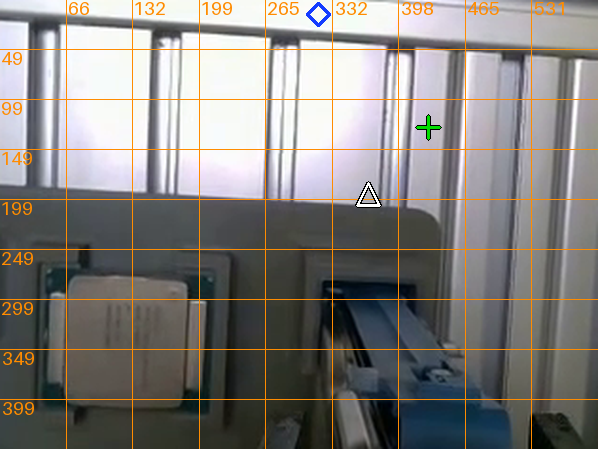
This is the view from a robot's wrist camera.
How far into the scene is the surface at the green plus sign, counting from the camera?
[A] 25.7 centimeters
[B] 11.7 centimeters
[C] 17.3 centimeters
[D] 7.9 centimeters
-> A
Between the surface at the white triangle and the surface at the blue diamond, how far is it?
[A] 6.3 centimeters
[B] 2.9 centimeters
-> A
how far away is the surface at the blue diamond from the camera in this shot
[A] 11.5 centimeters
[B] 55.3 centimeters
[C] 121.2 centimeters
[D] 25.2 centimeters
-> D
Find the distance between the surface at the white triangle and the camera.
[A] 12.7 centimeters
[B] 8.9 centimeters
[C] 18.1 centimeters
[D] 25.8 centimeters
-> D
